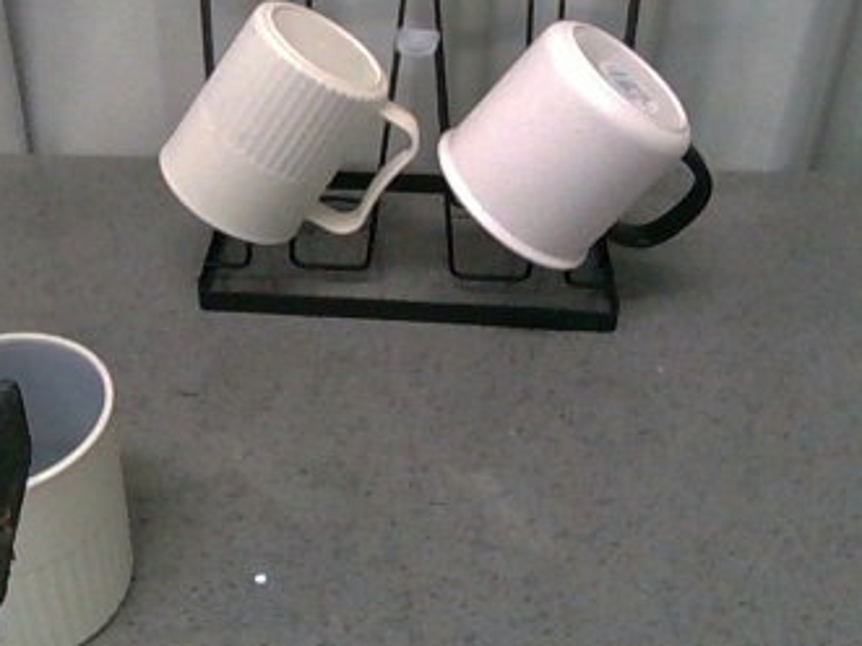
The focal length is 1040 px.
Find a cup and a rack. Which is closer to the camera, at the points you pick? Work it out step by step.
Cup: at (298, 92), depth ≈ 47.6 cm
Rack: at (378, 274), depth ≈ 59.1 cm
Depths: 47.6 < 59.1
Closer: cup
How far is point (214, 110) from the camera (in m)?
0.498
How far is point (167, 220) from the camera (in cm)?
64.2
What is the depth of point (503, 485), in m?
0.460
